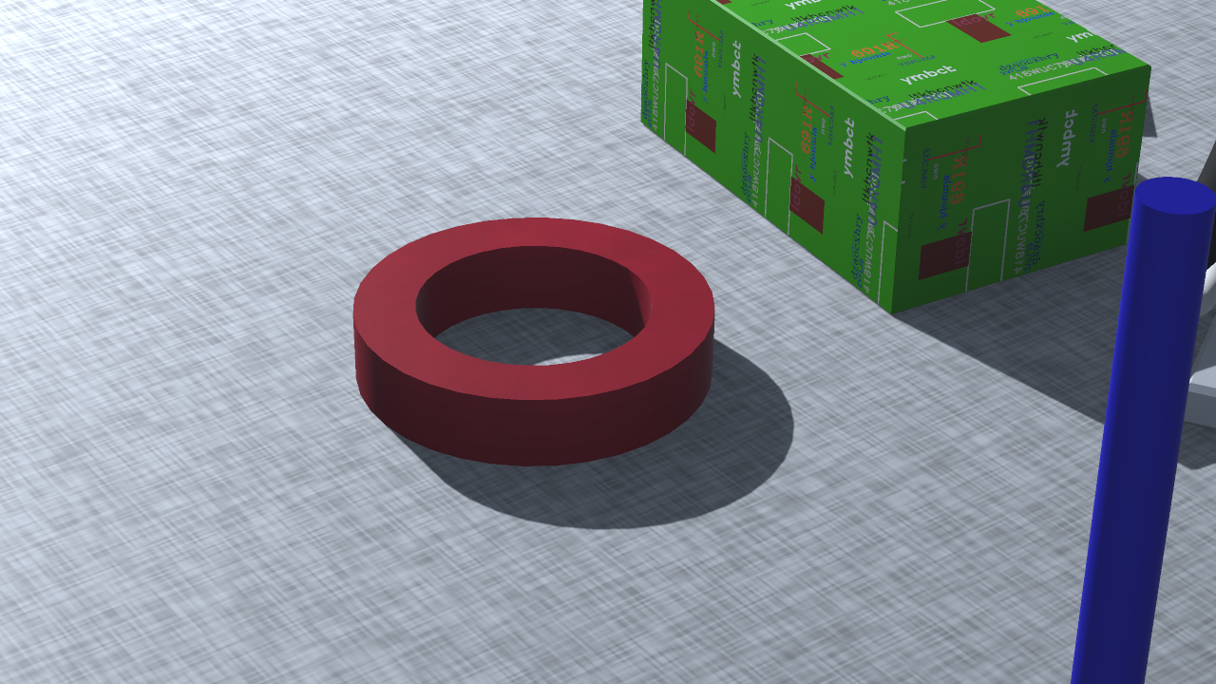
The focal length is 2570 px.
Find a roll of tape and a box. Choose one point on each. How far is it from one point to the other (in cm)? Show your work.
Roll of tape: pixel (541, 397), depth ≈ 77.4 cm
Box: pixel (905, 131), depth ≈ 82.9 cm
Gap across the image ≈ 14.4 cm
Depth gap = 82.9 - 77.4 = 5.5 cm
Straight-line distance = √(gap across the image² + depth gap²) = √(14.4² + 5.5²) = 15.4 cm
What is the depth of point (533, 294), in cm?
86.4
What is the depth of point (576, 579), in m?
0.74
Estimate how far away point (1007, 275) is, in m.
0.88
